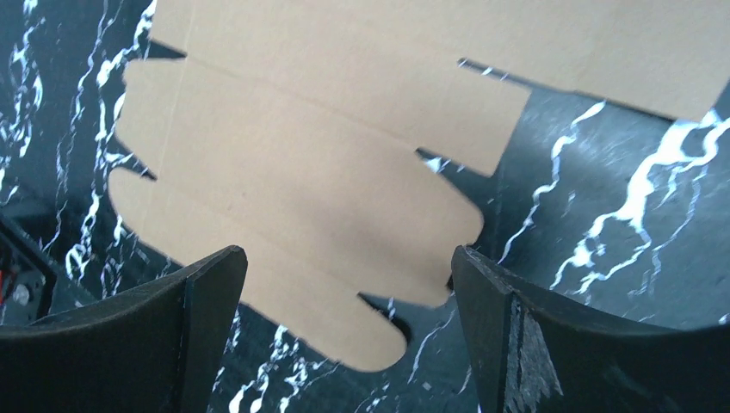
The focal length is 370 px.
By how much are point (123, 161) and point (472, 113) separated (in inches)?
10.40

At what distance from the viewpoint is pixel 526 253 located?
0.186 meters

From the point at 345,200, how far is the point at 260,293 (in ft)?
0.301

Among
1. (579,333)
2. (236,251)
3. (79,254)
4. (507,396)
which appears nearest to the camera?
(579,333)

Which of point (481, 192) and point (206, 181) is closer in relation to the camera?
point (481, 192)

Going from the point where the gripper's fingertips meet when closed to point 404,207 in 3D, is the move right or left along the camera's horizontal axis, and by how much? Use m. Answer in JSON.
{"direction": "right", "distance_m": 0.029}

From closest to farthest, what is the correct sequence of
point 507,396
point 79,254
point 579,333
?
point 579,333
point 507,396
point 79,254

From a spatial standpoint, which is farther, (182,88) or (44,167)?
(44,167)

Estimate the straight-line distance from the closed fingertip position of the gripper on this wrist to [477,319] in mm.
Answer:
56

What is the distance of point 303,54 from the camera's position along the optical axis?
0.219 m

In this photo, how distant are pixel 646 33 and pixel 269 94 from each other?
0.194 meters

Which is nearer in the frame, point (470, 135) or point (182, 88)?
point (470, 135)

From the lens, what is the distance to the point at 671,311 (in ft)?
0.543

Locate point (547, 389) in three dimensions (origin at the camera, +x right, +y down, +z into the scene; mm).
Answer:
(37, 36, 74)

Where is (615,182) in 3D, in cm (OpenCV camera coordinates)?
(11.3, -1.3, 16.8)

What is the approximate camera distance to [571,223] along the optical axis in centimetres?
17.7

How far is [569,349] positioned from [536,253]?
0.127 meters

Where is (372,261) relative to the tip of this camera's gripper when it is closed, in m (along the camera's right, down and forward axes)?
(0.012, 0.012, 0.069)

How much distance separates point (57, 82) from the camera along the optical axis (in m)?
0.309

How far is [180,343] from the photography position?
0.097m

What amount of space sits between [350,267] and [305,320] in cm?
5.1

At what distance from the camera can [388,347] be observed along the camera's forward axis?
22.0cm

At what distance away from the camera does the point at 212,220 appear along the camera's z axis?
260 mm

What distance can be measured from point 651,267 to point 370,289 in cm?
13.9

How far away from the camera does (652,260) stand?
16.6cm

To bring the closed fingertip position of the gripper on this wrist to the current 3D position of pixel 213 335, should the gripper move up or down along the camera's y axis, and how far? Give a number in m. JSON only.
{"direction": "down", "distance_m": 0.022}

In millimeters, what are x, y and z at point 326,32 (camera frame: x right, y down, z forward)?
(-22, -101, 211)
